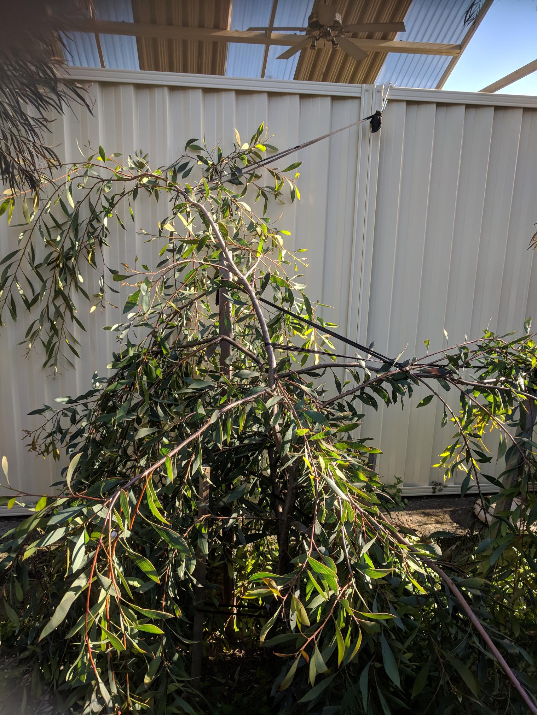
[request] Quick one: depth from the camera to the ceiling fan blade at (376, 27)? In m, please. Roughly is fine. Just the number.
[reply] 3.7
